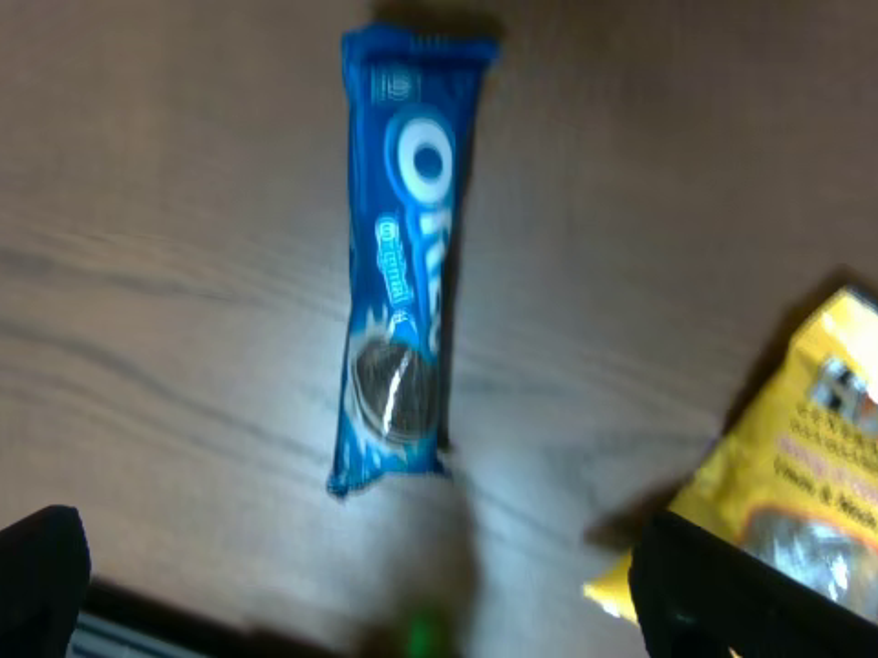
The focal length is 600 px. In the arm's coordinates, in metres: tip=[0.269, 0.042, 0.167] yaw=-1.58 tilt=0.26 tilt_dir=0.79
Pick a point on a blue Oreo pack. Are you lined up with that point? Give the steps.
Blue Oreo pack: pixel (403, 275)
Spot straight below the gripper: (418, 322)
Gap right in the image ≈ -0.006 m
Gap up in the image ≈ 0.018 m
Image right, in the arm's axes = (cos(yaw), sin(yaw)) = (cos(-1.58), sin(-1.58)) = (-0.009, -1.000)
Image up, in the arm's axes = (-sin(yaw), cos(yaw)) = (1.000, -0.009)
Move = gap right × image right + gap up × image up = -0.006 × (-0.009, -1.000) + 0.018 × (1.000, -0.009) = (0.018, 0.006) m
New position = tip + move = (0.269, 0.042) + (0.018, 0.006) = (0.287, 0.048) m
Length of the move = √(0.018² + 0.006²) = 0.019 m
Lined up (within 0.02 m)? 0.019 < 0.02, so yes
